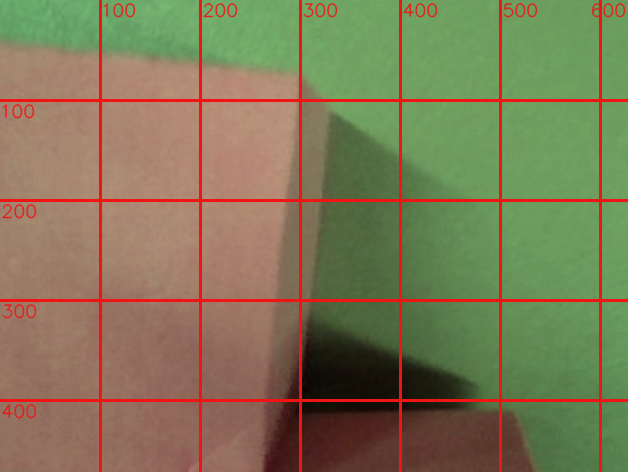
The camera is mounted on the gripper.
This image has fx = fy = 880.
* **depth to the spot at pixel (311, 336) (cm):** 18.2
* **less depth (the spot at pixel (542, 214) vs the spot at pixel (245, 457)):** spot at pixel (245, 457)
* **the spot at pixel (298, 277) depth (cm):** 14.5
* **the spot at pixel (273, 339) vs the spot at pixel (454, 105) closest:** spot at pixel (273, 339)
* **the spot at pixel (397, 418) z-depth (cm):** 15.7
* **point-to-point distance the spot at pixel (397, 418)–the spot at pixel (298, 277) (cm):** 3.4
